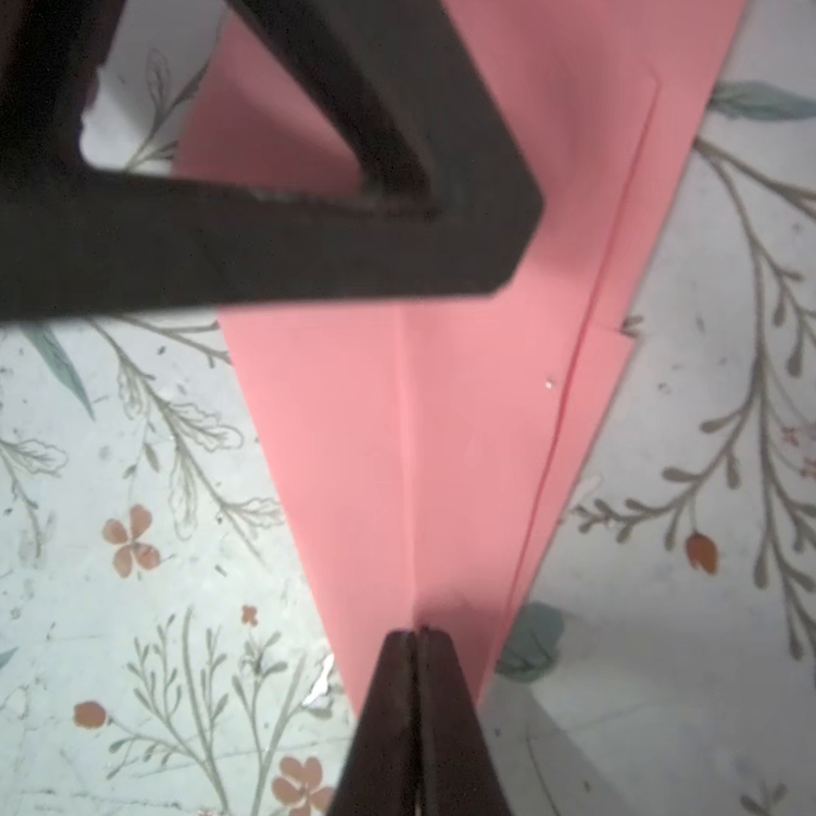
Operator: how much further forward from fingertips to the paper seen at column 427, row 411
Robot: 23 mm
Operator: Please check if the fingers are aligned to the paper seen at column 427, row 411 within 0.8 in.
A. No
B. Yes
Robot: A
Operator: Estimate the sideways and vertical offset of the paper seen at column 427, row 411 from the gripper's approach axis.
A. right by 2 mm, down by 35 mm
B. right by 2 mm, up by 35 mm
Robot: B
